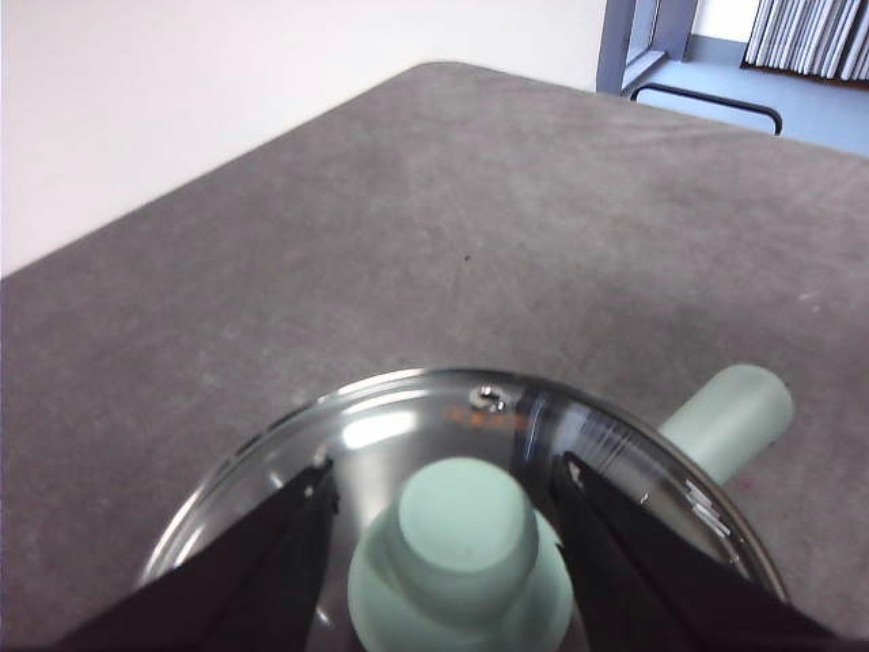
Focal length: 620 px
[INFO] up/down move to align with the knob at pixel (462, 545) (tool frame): 1.1 cm down.
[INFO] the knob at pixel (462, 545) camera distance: 12.0 cm.
